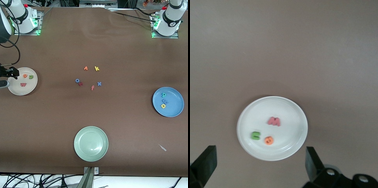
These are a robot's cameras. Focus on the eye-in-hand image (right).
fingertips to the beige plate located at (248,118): 272 mm
